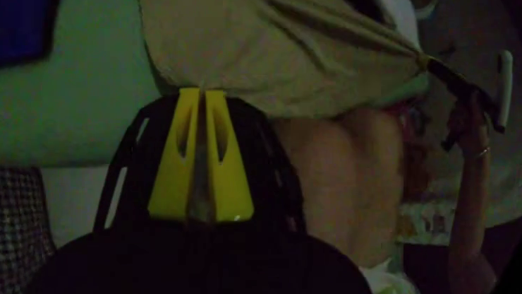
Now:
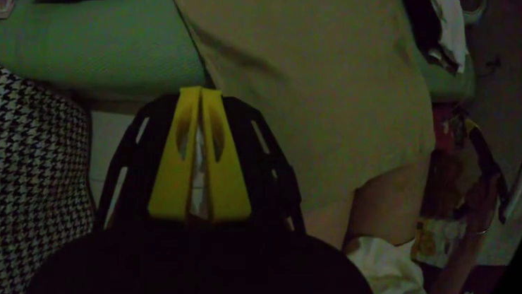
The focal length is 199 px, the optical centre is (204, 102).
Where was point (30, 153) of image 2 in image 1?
out of view
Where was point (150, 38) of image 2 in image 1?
[74, 113]
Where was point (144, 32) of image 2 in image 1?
[67, 107]
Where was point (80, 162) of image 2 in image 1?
[39, 226]
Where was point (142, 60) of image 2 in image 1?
[70, 139]
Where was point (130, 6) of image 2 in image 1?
[48, 73]
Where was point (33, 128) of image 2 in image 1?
out of view
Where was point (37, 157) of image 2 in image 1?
out of view
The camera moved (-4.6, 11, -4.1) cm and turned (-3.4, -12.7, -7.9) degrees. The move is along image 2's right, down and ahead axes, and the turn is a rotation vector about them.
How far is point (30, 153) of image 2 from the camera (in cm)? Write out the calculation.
Same point in image 1: out of view, so can't triangulate
Estimated depth ≈ 48.6 cm
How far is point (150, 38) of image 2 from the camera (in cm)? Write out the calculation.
Same point in image 1: (74, 113)
Lens distortion: too large to triangulate
Estimated depth ≈ 40.9 cm
